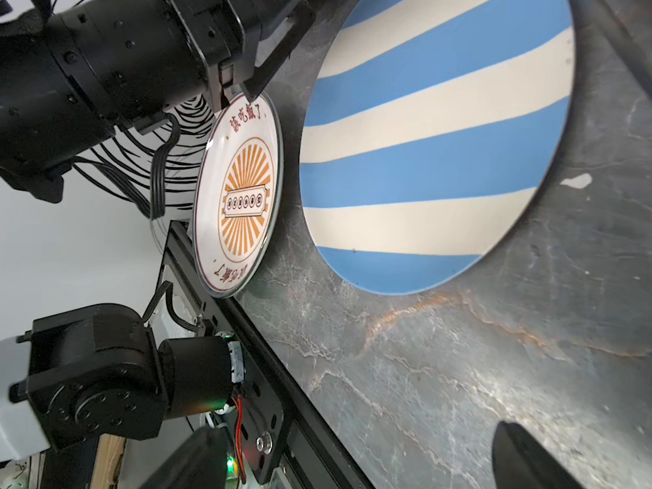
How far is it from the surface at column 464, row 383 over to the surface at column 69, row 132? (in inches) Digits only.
9.1
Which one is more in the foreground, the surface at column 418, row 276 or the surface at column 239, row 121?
surface at column 418, row 276
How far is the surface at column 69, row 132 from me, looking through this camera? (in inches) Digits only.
7.6
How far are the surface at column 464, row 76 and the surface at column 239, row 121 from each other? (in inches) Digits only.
11.0
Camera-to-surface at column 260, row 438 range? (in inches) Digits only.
11.5
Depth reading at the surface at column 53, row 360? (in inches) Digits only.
10.4
